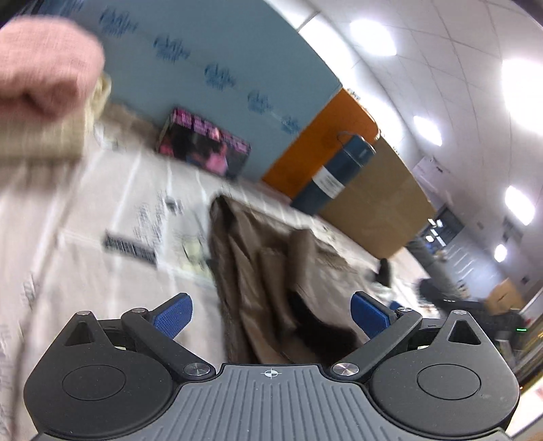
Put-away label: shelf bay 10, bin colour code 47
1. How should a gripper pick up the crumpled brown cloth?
Pinch a raised fold of the fabric and lift it slowly so it doesn't drag other things along.
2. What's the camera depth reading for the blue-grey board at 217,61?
Around 29.2 centimetres
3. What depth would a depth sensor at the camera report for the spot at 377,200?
Around 67.8 centimetres
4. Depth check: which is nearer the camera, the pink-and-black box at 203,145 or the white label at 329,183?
The pink-and-black box
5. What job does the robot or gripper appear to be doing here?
It seems to be handling a crumpled cloth on a tabletop, perhaps to fold or move it.
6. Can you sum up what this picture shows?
A wide-angle view past two dark gripper fingertips shows a crumpled brown cloth on a pale table, with folded fabric to the left, a blue-grey panel behind and bright ceiling lights.
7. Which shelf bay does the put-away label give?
Bay 10
